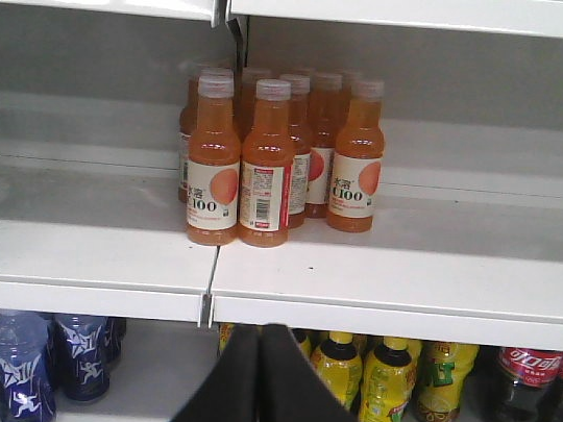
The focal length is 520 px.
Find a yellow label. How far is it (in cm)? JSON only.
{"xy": [388, 385], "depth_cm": 65.5}
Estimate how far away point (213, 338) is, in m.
0.946
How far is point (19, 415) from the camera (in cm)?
69.3
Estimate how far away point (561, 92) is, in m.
0.768
